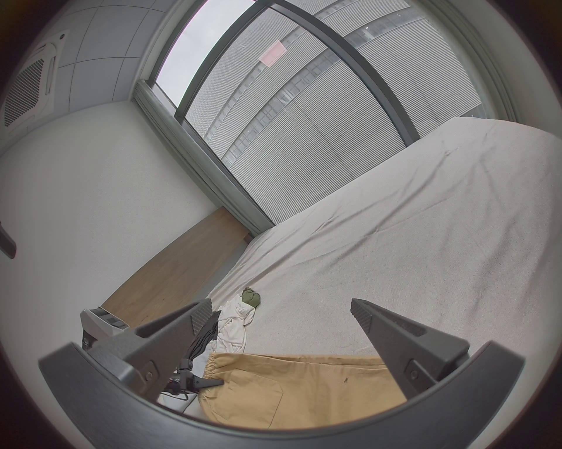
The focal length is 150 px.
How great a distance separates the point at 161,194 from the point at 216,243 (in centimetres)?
66.9

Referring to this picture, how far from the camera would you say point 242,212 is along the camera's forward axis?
4.675ft

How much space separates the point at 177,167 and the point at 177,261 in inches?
39.10

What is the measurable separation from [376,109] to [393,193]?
0.780 metres

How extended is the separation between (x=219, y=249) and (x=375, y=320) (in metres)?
1.314

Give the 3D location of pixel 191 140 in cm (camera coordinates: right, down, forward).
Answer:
(-84.6, -81.4, 119.9)

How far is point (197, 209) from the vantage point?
1.337 metres

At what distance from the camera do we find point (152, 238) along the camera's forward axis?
3.058 feet

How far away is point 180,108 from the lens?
1.153 meters

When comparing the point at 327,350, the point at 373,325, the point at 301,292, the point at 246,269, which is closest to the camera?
the point at 373,325

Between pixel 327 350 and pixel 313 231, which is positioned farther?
pixel 313 231

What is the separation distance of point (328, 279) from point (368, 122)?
1085 mm

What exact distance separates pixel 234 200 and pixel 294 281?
1077mm

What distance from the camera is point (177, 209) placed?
1.184m

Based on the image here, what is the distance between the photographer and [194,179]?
139.5 centimetres

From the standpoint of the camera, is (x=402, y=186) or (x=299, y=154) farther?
(x=299, y=154)

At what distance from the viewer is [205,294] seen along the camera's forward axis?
0.982m

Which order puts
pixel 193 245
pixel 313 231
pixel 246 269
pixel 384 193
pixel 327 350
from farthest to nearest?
pixel 193 245, pixel 246 269, pixel 313 231, pixel 384 193, pixel 327 350

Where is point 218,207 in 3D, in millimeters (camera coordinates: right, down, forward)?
(-642, -183, 1504)

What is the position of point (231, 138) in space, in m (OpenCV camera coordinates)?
(-0.450, -0.799, 1.241)

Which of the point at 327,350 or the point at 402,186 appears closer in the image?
the point at 327,350

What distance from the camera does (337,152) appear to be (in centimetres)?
101.6

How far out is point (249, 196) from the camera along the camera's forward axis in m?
1.456
